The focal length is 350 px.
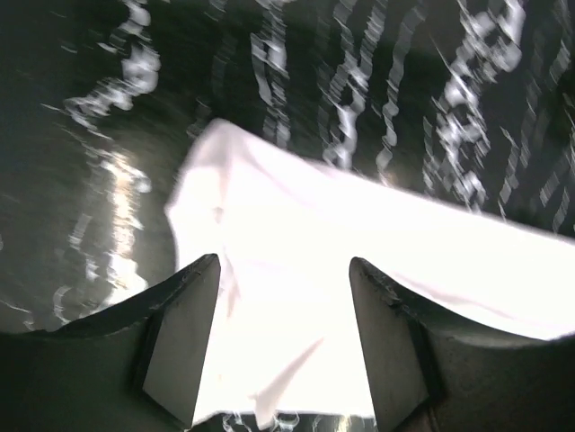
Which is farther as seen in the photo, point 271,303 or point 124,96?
point 271,303

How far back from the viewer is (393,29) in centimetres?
25.9

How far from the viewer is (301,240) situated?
28.7 cm

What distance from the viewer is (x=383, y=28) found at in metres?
0.257

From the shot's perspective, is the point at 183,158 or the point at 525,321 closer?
the point at 183,158

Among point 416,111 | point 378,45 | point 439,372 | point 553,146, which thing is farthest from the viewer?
point 553,146

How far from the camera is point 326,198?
0.280 meters

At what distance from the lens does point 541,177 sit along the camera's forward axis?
1.101 feet

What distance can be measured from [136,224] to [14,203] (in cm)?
7.7

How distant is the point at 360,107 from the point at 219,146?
112 millimetres

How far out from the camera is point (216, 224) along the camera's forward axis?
265mm

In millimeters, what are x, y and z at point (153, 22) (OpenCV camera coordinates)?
(-86, -125, 220)

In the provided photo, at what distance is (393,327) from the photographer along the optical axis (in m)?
0.092

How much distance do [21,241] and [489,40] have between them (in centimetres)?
38.5

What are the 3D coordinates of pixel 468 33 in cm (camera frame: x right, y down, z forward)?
(14.3, -14.7, 27.5)

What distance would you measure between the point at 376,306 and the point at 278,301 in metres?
0.187

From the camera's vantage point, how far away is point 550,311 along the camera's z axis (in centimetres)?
38.4

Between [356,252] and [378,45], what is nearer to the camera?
[378,45]

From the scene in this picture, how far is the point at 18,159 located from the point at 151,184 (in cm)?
8.2

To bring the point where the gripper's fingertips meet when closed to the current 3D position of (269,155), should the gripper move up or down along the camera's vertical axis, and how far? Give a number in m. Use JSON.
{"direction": "up", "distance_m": 0.066}

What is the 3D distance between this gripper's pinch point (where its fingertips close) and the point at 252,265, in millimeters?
140

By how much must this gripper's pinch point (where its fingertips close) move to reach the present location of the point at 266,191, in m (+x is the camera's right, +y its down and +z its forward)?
(-0.015, -0.040, 0.117)

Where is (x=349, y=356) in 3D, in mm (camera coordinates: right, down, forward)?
(56, 127, 323)

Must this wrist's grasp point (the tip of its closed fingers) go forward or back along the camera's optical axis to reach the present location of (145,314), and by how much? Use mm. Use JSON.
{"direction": "back", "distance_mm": 67}

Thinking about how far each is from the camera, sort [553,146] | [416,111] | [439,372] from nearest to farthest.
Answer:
1. [439,372]
2. [416,111]
3. [553,146]

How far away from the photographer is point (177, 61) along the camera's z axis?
23.0cm
